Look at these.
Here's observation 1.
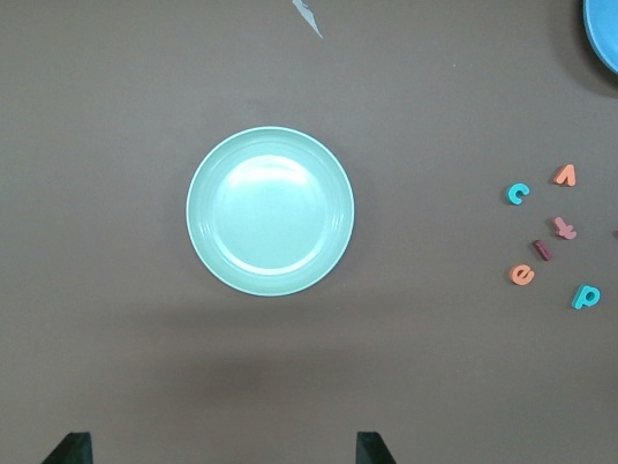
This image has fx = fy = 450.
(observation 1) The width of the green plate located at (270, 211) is twenty centimetres.
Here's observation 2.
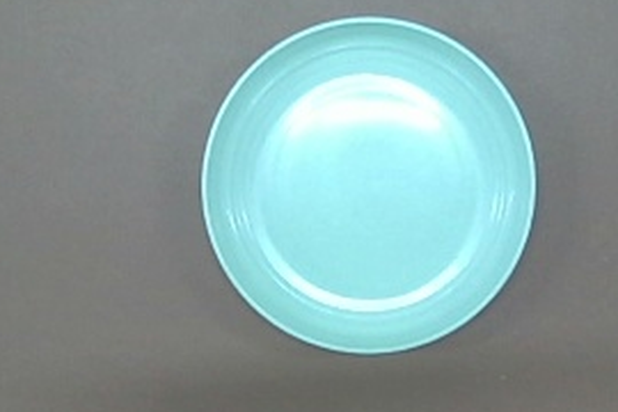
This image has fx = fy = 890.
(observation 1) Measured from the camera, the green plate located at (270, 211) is fifty-four centimetres away.
